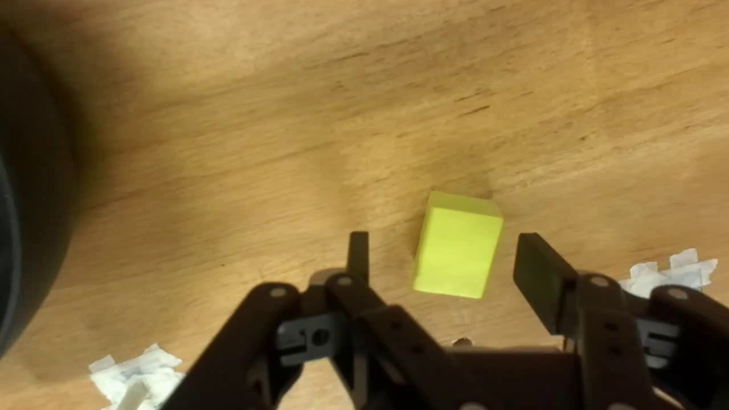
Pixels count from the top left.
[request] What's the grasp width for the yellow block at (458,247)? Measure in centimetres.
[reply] 2.9 cm
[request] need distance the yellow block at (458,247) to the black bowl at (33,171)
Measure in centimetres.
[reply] 13.7 cm
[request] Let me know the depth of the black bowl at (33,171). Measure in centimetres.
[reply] 11.7 cm
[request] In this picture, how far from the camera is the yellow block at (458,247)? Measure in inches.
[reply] 6.2 in
